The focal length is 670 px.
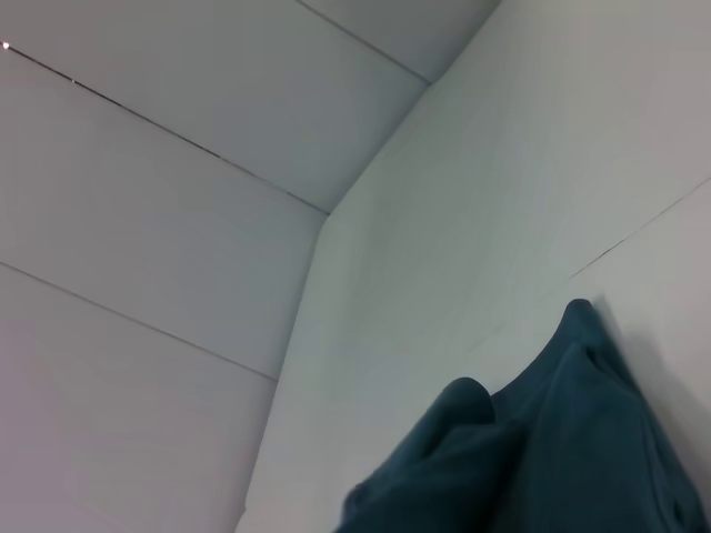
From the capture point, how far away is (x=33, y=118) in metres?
1.105

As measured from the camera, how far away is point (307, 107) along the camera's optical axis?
1121 mm

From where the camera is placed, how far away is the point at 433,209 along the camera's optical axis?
31.41 inches

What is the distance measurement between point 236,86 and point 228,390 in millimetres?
492

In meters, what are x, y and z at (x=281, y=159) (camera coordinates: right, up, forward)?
(-0.146, 0.199, 1.217)

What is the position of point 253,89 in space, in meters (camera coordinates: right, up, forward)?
(-0.178, 0.295, 1.106)

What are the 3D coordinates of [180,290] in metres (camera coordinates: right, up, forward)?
(-0.296, -0.035, 1.100)

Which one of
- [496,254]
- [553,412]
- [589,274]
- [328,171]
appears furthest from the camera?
[328,171]

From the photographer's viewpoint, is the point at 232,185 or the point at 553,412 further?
the point at 232,185

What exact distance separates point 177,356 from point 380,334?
1.373 ft

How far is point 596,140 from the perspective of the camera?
0.531 meters

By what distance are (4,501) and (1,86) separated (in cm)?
65.6

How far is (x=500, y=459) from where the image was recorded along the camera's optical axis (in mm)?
410

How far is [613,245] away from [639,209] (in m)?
0.028

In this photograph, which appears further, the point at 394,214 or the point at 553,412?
the point at 394,214

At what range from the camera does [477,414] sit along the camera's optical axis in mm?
455

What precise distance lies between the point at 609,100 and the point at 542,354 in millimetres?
222

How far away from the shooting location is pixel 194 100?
1.134 m

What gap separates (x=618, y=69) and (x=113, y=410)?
0.784 metres

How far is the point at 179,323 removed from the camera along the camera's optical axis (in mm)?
1072

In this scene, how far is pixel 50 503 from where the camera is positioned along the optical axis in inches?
34.27

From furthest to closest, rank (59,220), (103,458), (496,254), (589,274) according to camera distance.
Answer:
(59,220)
(103,458)
(496,254)
(589,274)

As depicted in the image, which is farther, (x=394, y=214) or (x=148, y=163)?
(x=148, y=163)
